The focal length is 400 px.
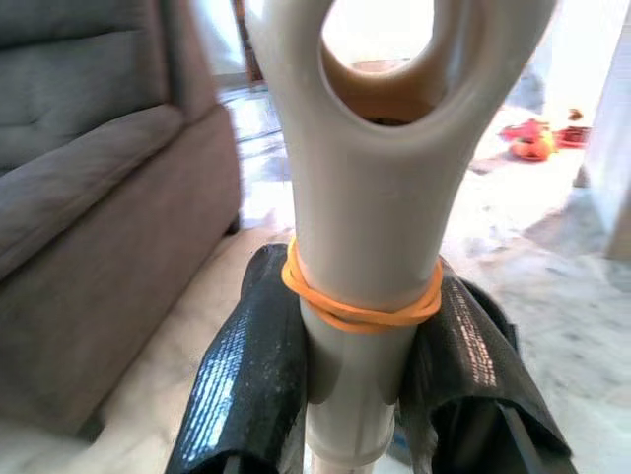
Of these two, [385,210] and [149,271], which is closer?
[385,210]

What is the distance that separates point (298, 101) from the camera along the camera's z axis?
6.8 centimetres

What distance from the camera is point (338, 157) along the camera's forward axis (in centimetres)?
7.3

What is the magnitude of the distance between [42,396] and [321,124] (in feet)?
3.345

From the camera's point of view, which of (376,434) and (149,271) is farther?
(149,271)

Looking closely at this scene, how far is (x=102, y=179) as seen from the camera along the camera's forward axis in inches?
33.97

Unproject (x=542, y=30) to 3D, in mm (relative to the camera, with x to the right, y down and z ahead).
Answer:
(36, -33, 65)

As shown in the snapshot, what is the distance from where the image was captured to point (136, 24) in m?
0.964

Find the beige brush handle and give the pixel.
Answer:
(365, 248)

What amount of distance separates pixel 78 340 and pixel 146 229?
28.1cm

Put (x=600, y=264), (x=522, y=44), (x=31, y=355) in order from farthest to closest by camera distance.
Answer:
(x=600, y=264) > (x=31, y=355) > (x=522, y=44)

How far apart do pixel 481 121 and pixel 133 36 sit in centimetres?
112.2

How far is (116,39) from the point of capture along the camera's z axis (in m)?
0.962

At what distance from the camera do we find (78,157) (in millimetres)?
867

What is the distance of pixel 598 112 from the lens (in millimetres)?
1257

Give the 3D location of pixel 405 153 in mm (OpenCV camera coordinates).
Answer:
(15, -15, 71)

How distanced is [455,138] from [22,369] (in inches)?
40.31

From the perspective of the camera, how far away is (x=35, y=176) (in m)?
0.844
